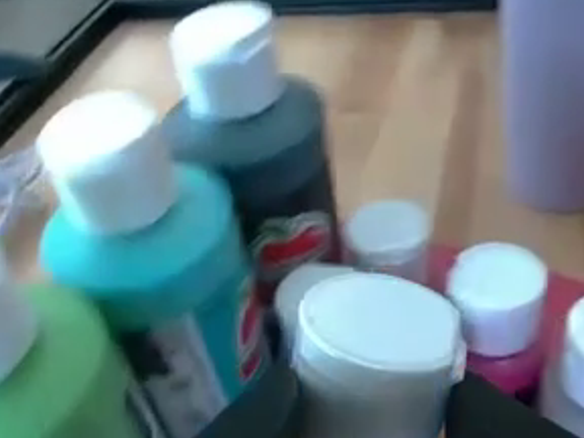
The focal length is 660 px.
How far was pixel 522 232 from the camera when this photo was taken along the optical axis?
337 mm

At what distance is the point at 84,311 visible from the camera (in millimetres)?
144

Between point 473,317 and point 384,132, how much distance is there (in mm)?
260

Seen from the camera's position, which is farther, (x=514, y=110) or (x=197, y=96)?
(x=514, y=110)

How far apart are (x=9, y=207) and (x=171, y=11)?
0.291 meters

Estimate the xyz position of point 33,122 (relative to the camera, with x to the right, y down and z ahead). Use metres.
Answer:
(-0.193, -0.071, 0.505)

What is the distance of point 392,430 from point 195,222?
0.081 meters

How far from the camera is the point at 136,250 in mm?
154

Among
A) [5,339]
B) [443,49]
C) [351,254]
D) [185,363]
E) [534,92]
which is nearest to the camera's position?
[5,339]

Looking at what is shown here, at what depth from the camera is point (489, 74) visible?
46.1cm

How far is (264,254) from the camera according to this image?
0.201 metres

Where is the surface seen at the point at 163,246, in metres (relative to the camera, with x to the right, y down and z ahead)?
(-0.030, 0.007, 0.154)

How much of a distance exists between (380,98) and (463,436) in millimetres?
388

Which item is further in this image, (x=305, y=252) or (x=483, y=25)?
(x=483, y=25)

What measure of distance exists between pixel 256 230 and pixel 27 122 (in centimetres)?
37.1

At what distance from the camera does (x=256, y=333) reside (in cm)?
18.6

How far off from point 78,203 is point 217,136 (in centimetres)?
4.9

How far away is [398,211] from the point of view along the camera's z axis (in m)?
0.210

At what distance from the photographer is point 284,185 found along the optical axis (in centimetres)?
19.1

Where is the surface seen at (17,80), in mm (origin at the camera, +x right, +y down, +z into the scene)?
(-211, -106, 521)

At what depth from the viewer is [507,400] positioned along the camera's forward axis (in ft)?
0.292

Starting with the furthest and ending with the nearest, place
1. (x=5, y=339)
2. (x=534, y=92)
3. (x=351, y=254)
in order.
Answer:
1. (x=534, y=92)
2. (x=351, y=254)
3. (x=5, y=339)

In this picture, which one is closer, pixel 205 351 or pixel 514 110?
pixel 205 351
